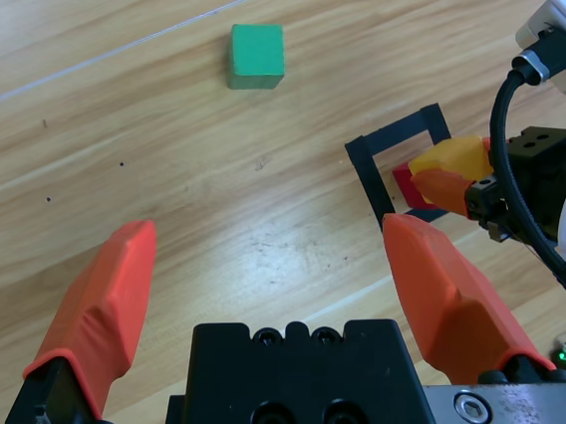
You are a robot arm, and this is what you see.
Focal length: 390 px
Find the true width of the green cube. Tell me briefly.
The green cube has a width of 4.3 cm.
